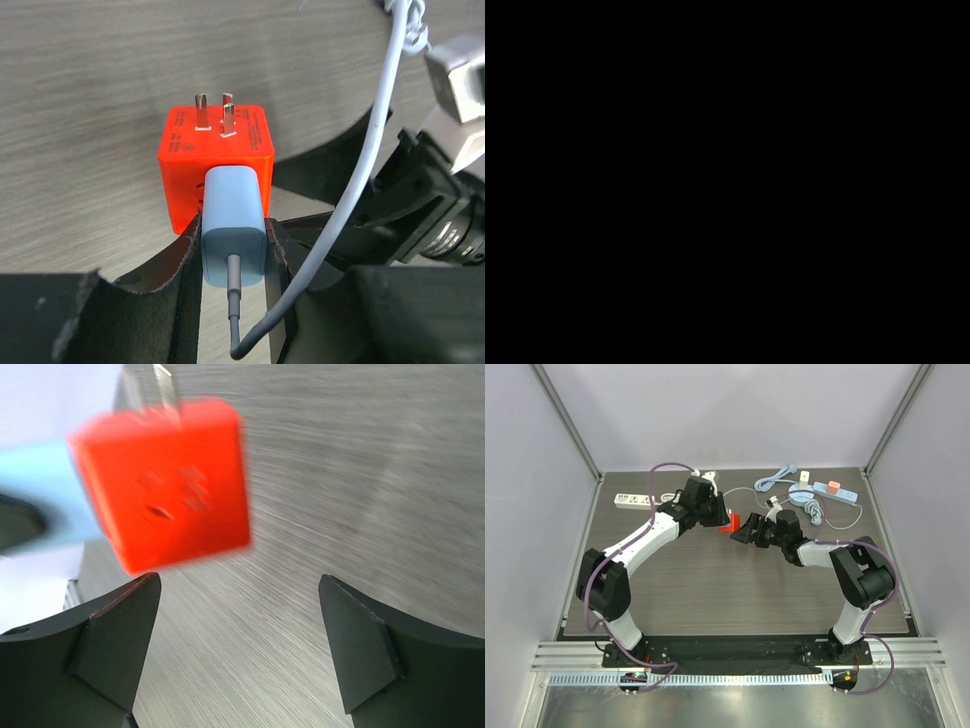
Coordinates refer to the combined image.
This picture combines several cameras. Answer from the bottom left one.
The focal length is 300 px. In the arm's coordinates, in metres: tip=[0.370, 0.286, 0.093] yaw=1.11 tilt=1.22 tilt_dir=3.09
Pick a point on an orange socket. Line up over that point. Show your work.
Orange socket: at (167, 477)
Spot straight below the gripper: (324, 585)
Offset right in the image ≈ 0.018 m, after correcting for the viewing angle (in raw pixels, the point is left of the landing spot)
Offset up in the image ≈ 0.034 m
Image right, in the arm's axes = (cos(yaw), sin(yaw)) = (cos(1.11), sin(1.11)) = (0.445, 0.896)
Image up, in the arm's axes = (-sin(yaw), cos(yaw)) = (-0.896, 0.445)
Move = offset right × image right + offset up × image up = 0.018 × (0.445, 0.896) + 0.034 × (-0.896, 0.445) = (-0.022, 0.031) m
Goal = tip + move = (0.370, 0.286) + (-0.022, 0.031) = (0.348, 0.317) m
Distance to move = √((-0.022)² + 0.031²) = 0.038 m
Already lined up (within 0.02 m)? 0.038 ≥ 0.02, so no
